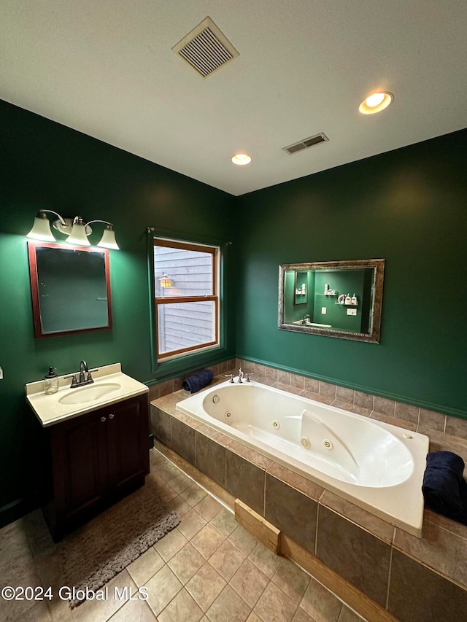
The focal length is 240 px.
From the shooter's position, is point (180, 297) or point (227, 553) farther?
point (180, 297)

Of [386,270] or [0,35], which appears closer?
[0,35]

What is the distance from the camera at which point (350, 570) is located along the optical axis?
1222 mm

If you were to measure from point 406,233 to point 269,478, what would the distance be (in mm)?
2126

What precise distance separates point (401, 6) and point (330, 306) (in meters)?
1.97

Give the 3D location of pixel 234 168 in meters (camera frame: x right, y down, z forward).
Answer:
(0.01, -1.38, 2.35)

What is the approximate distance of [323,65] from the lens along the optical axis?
1.24 metres

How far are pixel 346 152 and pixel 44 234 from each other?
2374 mm

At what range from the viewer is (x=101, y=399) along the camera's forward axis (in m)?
1.66

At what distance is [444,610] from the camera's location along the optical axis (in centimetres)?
99

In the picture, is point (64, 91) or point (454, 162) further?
point (454, 162)

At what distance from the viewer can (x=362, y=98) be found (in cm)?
144

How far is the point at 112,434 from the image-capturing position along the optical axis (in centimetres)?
169

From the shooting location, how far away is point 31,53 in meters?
1.18

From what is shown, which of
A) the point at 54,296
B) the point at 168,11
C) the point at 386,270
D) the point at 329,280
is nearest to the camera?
the point at 168,11

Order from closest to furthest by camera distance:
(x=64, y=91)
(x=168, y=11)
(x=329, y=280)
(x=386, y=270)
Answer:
(x=168, y=11) < (x=64, y=91) < (x=386, y=270) < (x=329, y=280)

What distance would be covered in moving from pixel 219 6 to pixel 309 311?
2.28 meters

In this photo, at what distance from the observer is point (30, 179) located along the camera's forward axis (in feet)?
5.33

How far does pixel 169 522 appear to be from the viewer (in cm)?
164

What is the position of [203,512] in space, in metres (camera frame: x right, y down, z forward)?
(-0.22, 1.44, 1.73)

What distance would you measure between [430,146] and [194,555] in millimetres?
3243

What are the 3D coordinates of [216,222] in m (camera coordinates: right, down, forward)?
(-0.20, -1.06, 2.90)

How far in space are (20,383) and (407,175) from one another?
3283 mm
